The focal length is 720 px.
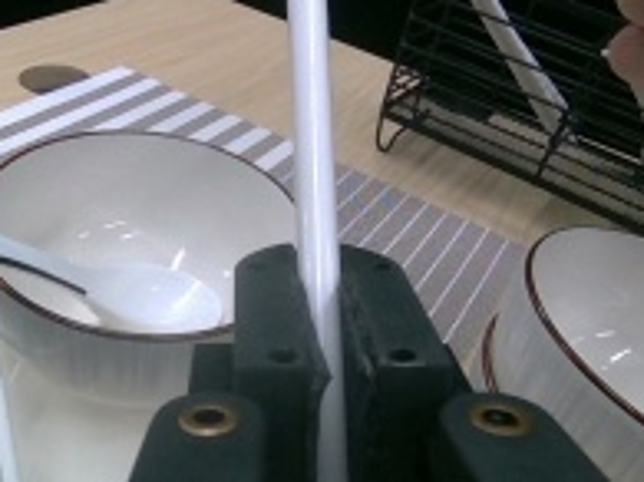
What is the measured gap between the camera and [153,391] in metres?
0.212

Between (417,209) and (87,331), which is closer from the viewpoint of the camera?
(87,331)

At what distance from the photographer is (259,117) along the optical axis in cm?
48.7

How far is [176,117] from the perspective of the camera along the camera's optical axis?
0.459 m

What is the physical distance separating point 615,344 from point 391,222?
165 millimetres

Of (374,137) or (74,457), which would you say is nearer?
(74,457)

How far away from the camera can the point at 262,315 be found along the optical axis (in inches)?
3.50

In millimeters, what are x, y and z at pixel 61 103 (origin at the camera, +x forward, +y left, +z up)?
(438, 165, 86)

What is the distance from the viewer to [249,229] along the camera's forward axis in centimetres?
27.7

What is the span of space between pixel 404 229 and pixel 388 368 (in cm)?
34.0

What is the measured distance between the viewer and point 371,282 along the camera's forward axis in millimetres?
97

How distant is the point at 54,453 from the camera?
0.788ft

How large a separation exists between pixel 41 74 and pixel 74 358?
32.5 cm

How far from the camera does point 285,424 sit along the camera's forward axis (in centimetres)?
7.8

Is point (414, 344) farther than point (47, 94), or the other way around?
point (47, 94)

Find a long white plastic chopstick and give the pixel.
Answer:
(308, 113)

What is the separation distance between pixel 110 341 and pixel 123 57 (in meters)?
0.369

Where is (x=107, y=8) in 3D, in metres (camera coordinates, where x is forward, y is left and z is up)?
(0.584, 0.179, 0.193)
